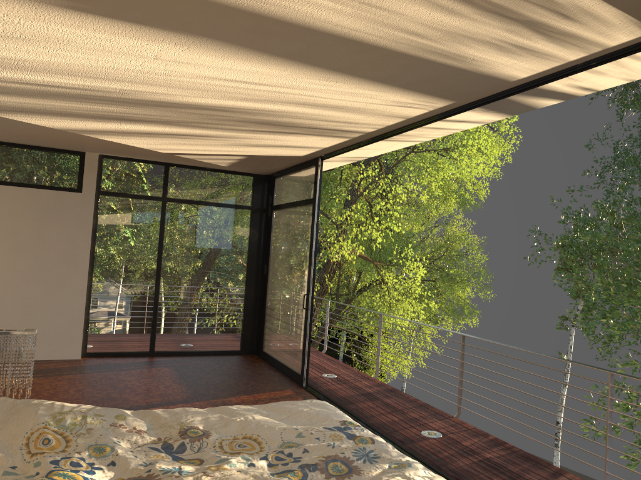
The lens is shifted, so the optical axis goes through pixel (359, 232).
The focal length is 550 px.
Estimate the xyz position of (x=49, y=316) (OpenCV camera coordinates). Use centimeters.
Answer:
(-361, 99, 644)

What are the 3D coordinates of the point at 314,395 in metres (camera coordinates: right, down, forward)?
(-0.45, 1.66, 5.58)

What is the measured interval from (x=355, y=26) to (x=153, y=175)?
5.68 meters

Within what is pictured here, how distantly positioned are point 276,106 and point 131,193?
14.3 ft

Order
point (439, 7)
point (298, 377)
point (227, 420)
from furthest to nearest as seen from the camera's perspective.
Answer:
point (298, 377) > point (227, 420) > point (439, 7)

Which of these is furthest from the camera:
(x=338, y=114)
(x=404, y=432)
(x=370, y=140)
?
(x=370, y=140)

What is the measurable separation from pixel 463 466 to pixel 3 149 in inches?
236

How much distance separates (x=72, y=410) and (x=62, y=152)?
202 inches

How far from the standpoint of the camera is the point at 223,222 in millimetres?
7441

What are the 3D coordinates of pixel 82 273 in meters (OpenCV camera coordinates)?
(-3.30, 0.50, 6.60)

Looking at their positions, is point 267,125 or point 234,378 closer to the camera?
point 267,125

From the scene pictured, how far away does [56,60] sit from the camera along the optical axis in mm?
2156

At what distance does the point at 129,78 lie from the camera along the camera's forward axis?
2.48 m

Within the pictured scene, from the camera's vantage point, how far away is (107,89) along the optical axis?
264 cm

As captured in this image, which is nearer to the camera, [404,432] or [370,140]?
[404,432]

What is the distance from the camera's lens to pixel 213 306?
7.37 m

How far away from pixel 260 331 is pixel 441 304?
1234cm

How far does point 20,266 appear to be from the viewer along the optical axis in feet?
20.8

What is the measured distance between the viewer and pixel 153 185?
7.06m

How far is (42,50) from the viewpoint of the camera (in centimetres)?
203

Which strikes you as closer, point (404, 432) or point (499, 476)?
point (499, 476)

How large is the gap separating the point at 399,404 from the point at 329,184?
470 inches

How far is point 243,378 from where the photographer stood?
20.2 ft
